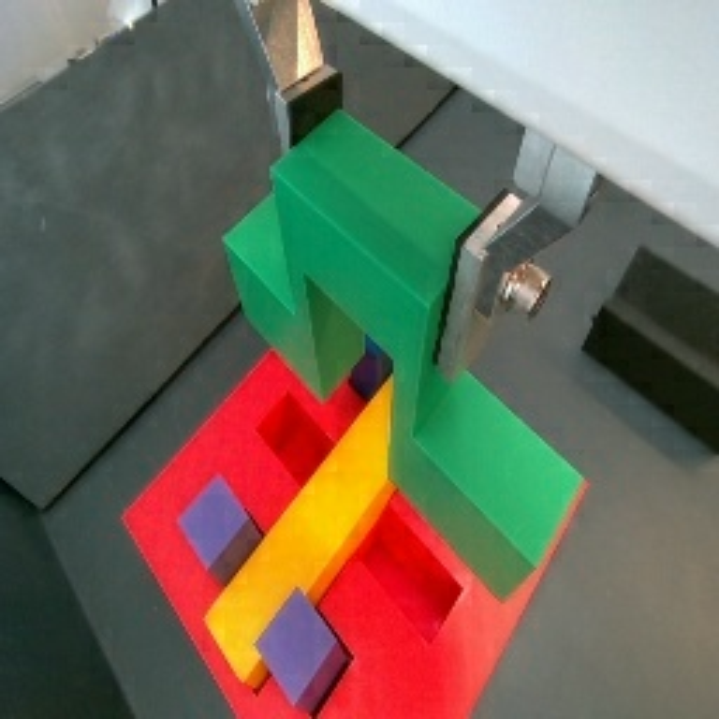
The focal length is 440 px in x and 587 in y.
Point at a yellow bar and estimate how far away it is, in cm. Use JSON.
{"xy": [335, 509], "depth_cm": 27.3}
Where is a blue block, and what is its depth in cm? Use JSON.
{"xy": [217, 529], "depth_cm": 24.6}
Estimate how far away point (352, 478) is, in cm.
28.0
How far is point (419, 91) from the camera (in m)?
0.544
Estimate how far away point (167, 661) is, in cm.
31.7
